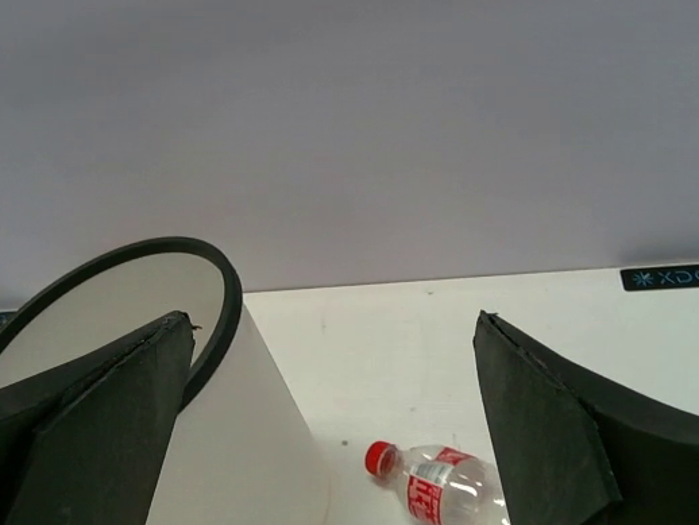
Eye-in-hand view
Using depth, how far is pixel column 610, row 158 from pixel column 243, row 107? 14.1 in
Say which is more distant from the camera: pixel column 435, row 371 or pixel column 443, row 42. pixel column 435, row 371
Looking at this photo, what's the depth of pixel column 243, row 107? 21.0 in
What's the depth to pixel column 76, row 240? 28.6 in
